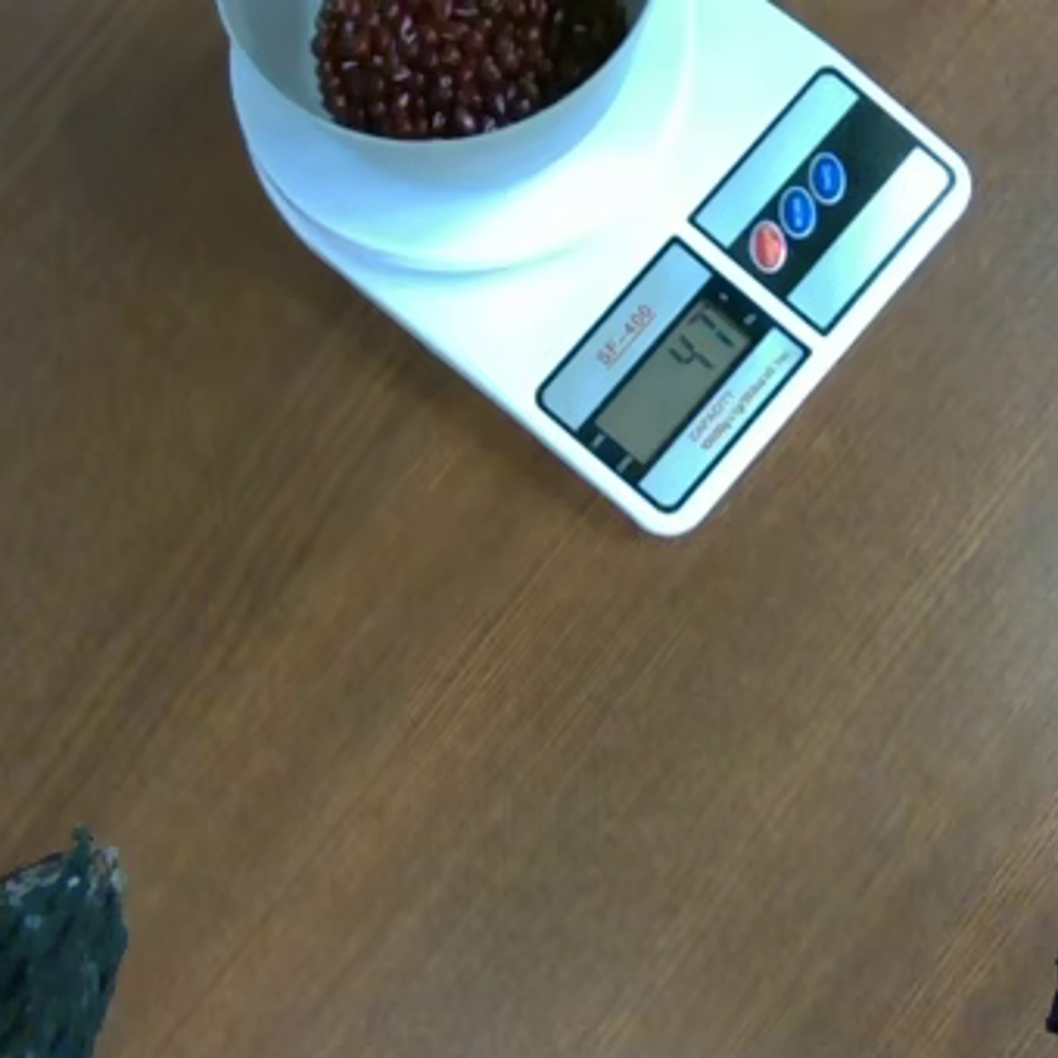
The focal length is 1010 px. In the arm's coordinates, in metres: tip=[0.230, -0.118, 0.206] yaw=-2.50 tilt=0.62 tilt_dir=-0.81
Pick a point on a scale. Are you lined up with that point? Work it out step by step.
Scale: pixel (645, 278)
Spot straight below the gripper: (665, 787)
Error right in the image ≈ -0.005 m
Error up in the image ≈ 0.154 m
Image right, in the arm's axes = (cos(yaw), sin(yaw)) = (cos(-2.50), sin(-2.50)) = (-0.801, -0.598)
Image up, in the arm's axes = (-sin(yaw), cos(yaw)) = (0.598, -0.801)
Move = error right · image right + error up · image up = -0.005 · (-0.801, -0.598) + 0.154 · (0.598, -0.801) = (0.096, -0.120) m
New position = tip + move = (0.230, -0.118) + (0.096, -0.120) = (0.326, -0.238) m
Distance to move = √(0.096² + (-0.120)²) = 0.154 m
Lined up (within 0.02 m)? 0.154 ≥ 0.02, so no
